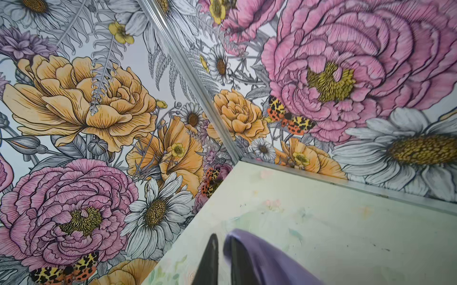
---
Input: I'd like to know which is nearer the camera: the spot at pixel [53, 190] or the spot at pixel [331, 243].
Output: spot at pixel [331, 243]
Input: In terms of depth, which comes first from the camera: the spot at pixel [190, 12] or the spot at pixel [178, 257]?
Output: spot at pixel [190, 12]
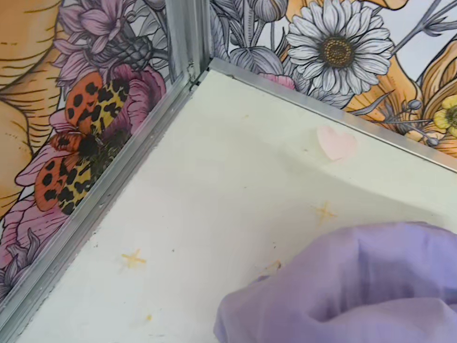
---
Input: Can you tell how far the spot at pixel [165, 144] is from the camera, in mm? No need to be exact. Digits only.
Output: 378
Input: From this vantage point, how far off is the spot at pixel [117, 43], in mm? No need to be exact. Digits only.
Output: 353
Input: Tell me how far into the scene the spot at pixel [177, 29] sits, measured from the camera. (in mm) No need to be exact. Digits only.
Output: 430
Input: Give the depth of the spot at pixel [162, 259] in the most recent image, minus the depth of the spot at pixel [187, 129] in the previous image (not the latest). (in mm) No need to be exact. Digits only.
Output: -392
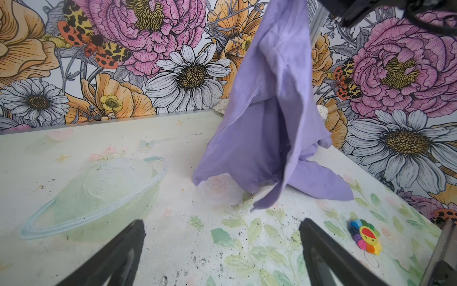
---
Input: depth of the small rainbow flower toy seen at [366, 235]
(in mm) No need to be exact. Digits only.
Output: 390
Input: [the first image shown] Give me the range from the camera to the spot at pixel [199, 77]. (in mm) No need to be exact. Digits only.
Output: 670
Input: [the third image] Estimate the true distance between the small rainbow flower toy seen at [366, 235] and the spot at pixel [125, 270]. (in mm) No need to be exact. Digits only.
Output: 528
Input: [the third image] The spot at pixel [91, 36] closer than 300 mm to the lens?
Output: nope
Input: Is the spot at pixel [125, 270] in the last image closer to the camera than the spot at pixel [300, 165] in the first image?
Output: yep
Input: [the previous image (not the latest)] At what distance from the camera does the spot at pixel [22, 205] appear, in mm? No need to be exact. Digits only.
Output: 316
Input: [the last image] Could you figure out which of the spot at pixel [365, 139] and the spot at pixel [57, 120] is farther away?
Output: spot at pixel [365, 139]
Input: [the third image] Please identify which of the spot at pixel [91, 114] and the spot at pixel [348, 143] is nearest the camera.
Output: spot at pixel [91, 114]
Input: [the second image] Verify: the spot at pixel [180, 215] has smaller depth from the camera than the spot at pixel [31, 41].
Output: nope
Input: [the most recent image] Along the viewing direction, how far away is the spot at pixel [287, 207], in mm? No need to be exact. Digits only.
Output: 423
